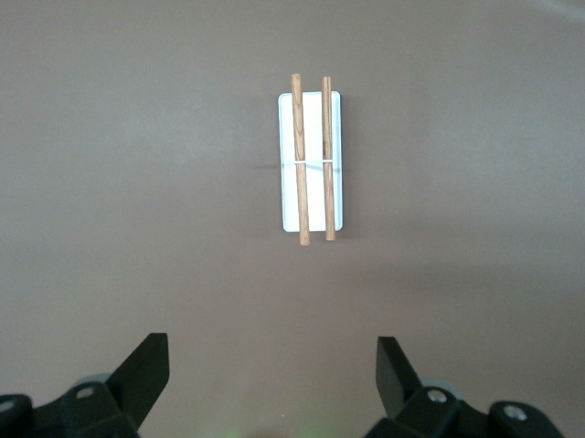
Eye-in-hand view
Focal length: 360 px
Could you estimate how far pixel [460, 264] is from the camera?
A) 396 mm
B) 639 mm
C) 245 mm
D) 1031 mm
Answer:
B) 639 mm
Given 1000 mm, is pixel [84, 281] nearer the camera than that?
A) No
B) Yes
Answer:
B) Yes
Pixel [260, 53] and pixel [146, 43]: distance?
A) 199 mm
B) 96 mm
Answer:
A) 199 mm
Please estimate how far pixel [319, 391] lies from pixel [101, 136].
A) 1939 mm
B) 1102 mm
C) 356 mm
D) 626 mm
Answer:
D) 626 mm
